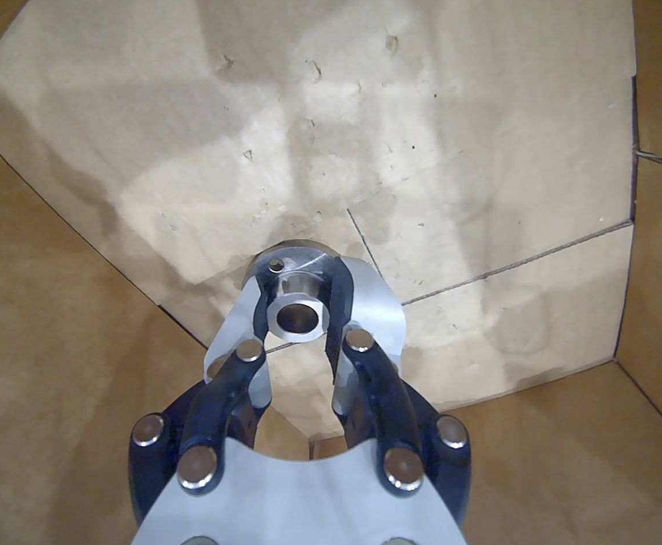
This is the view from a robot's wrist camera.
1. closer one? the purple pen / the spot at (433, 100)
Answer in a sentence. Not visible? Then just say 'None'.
None
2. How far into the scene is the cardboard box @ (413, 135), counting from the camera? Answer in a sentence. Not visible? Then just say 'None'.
The cardboard box @ (413, 135) sits 4.4 inches from the camera.
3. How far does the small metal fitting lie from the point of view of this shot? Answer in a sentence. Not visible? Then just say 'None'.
The camera sees the small metal fitting at a depth of 5.2 inches.
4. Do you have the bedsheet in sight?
Nope
